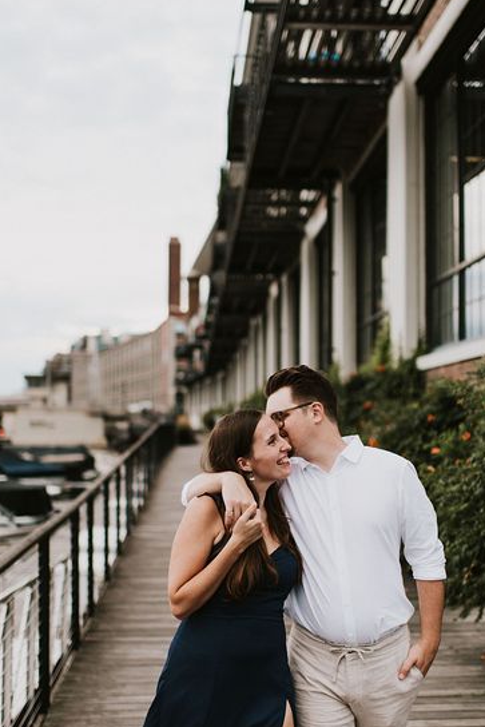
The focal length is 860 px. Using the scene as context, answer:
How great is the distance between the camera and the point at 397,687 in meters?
2.63

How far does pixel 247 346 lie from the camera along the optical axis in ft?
113

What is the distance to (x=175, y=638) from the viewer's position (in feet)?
8.61

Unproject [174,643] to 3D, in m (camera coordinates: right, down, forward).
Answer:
(-0.21, 0.85, 2.58)

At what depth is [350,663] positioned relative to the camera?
2.61m

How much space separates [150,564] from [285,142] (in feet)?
21.9

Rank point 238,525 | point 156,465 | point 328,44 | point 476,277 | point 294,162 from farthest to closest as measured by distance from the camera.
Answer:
point 156,465
point 294,162
point 328,44
point 476,277
point 238,525

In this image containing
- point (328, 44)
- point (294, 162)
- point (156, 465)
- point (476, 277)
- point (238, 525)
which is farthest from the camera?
point (156, 465)

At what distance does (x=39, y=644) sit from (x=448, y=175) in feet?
24.0

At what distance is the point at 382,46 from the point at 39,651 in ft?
28.5

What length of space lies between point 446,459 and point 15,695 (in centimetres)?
324

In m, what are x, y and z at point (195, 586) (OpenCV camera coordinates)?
(-0.13, 0.64, 2.45)

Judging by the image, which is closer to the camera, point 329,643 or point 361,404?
point 329,643

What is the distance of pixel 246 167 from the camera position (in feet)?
46.0

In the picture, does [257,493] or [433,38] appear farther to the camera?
[433,38]

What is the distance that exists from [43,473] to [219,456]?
79.0ft

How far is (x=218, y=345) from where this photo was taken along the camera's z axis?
122ft

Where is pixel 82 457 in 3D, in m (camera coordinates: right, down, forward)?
(-5.50, 3.24, 29.63)

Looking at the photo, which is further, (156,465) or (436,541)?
(156,465)

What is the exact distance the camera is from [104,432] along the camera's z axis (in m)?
77.3

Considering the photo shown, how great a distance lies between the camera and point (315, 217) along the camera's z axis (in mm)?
17518

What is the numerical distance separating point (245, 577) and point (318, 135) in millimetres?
11037

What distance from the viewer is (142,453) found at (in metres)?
15.0
